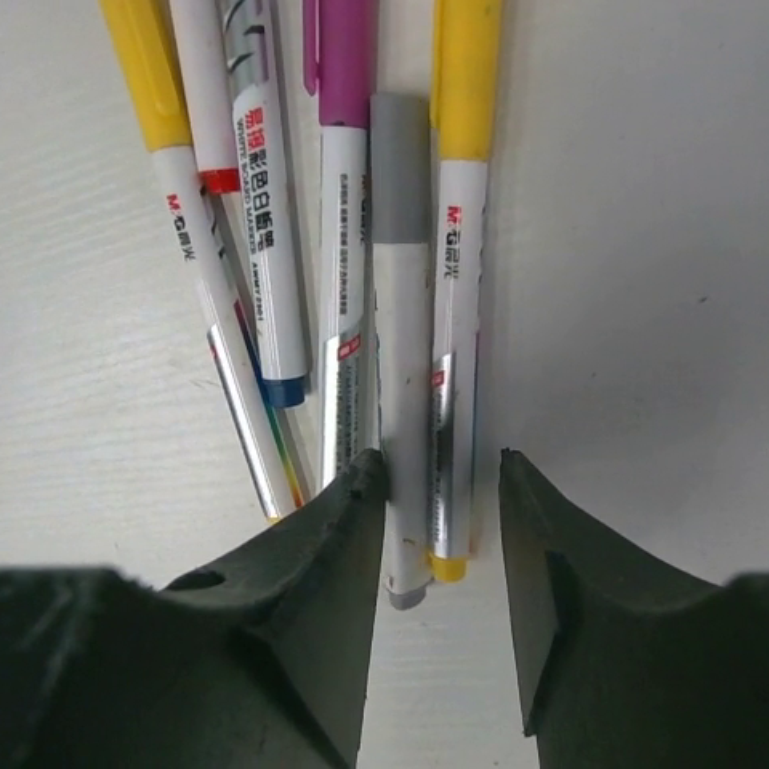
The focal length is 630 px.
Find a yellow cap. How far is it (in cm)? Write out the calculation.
Position in the image: (164, 112)
Opposite edges: (127, 78), (174, 63)
Span in the image = sqrt((174 - 127)^2 + (78 - 63)^2) = 49 px
Real span ≈ 1.1 cm
Depth = focal length * real span / span in the image = 630 * 1.1 / 49 = 14.1 cm
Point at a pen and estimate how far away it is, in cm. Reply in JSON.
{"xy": [467, 39], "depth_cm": 12.0}
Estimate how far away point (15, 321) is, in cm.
17.3
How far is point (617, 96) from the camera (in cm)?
12.5
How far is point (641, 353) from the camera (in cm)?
13.8
